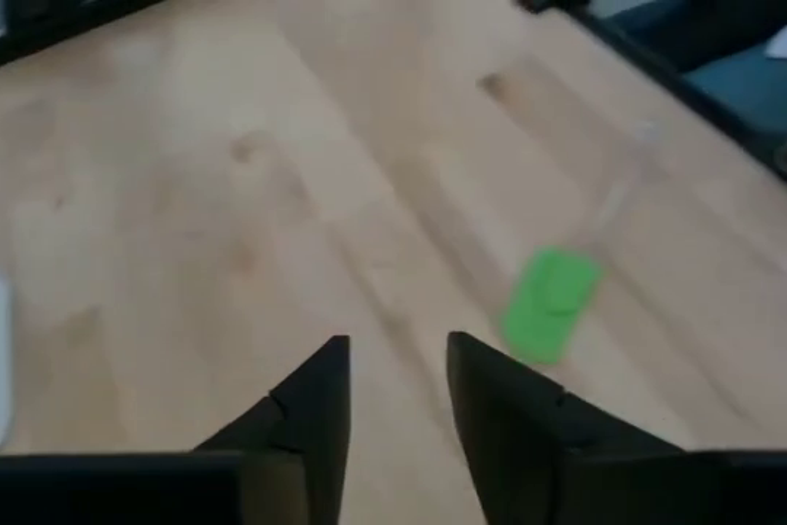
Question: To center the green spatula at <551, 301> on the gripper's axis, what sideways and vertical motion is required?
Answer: It's 9.0cm to the right and 4.1cm down in the gripper's frame.

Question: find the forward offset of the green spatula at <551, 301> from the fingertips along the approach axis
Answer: Looks like 12.0cm.

